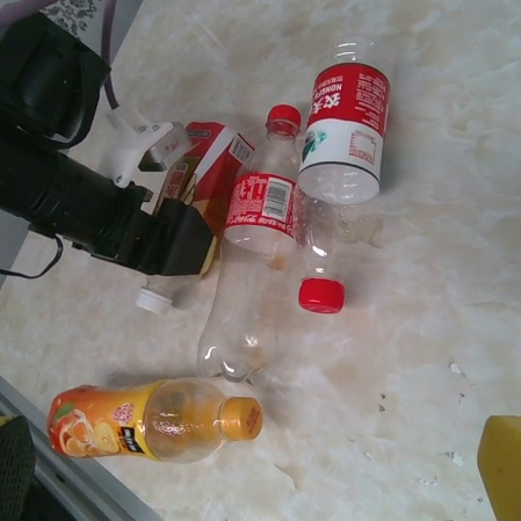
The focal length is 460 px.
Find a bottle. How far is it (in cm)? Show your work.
Pixel: (179, 419)
Opposite edges: (155, 383), (155, 460)
Span in the image = 460 - 383 = 77 px
Physical span ≈ 5.6 cm
Distance from the camera = focal length * physical span / span in the image = 460 * 5.6 / 77 = 33.5 cm
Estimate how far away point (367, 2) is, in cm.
45.3
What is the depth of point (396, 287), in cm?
33.4
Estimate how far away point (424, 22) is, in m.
0.405
